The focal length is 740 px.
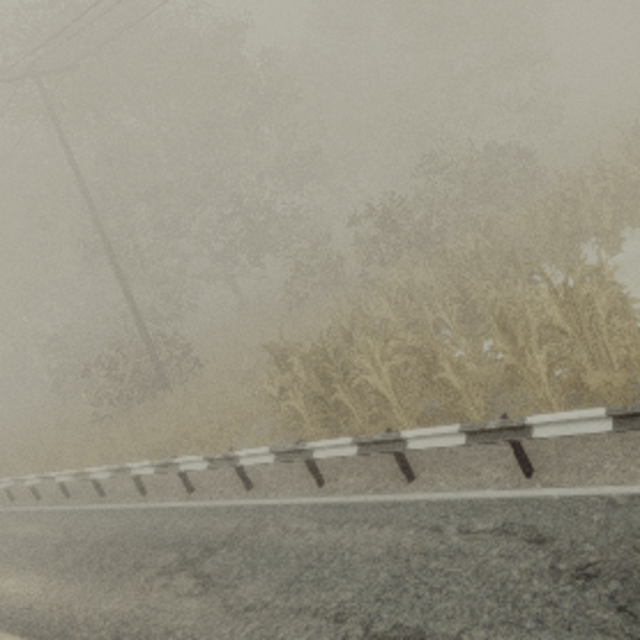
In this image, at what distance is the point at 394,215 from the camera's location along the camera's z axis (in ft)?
81.8

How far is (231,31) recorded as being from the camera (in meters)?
30.8

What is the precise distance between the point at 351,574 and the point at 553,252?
10.7 meters

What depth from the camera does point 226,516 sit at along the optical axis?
12.7 metres

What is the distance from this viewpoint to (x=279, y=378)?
14913 mm

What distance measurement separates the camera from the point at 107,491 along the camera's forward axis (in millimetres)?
18719

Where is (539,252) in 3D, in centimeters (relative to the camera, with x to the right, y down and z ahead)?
(539, -171, 1788)

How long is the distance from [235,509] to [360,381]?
3.17 metres

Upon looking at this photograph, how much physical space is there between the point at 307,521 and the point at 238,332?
20.5 metres

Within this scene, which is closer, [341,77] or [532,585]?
[532,585]

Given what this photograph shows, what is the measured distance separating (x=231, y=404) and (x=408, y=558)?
10.2 m

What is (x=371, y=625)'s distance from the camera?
7812 millimetres

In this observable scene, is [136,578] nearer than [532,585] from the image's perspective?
No

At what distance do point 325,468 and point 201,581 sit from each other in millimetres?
3153

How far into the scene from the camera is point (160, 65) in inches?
1271

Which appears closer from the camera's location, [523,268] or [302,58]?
[523,268]

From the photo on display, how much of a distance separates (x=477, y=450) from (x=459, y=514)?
1.94m

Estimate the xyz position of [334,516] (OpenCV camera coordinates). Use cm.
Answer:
(22, 276, 1072)

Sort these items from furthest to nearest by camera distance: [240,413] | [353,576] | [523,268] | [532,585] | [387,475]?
[240,413], [523,268], [387,475], [353,576], [532,585]

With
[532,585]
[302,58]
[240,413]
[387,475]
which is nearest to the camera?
[532,585]
